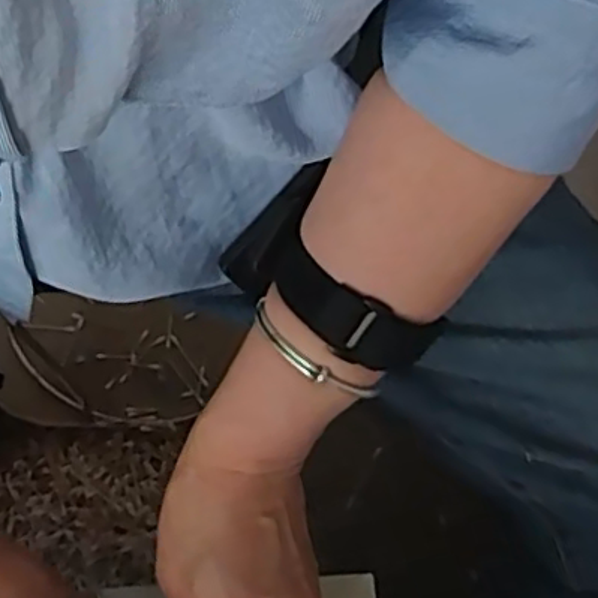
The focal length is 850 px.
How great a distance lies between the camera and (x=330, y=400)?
1.132 feet

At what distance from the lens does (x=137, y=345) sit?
925 millimetres

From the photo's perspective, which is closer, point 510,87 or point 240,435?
point 510,87

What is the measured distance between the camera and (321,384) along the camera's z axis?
0.337m

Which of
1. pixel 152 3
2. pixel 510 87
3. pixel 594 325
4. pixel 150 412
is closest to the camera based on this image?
pixel 152 3

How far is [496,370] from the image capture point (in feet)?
1.416

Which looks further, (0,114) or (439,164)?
(439,164)

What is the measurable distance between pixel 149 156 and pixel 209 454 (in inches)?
4.99

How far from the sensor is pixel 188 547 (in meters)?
0.356

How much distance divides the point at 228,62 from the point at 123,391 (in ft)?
2.317

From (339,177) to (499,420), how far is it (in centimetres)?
17.0

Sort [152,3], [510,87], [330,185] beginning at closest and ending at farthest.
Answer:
[152,3], [510,87], [330,185]

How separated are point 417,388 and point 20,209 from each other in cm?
22.8

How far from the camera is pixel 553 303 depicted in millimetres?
428

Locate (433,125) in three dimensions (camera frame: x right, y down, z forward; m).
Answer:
(0.045, -0.059, 0.296)

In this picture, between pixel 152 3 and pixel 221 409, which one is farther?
pixel 221 409

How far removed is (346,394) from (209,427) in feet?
0.196

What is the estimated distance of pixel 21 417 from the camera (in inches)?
33.66

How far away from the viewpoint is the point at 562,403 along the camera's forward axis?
0.430 meters

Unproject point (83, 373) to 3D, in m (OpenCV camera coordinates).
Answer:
(-0.238, 0.083, 0.913)

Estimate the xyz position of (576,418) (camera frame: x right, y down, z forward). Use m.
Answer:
(0.135, 0.059, 0.429)

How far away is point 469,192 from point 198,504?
0.169m

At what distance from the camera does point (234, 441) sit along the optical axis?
35.1 centimetres
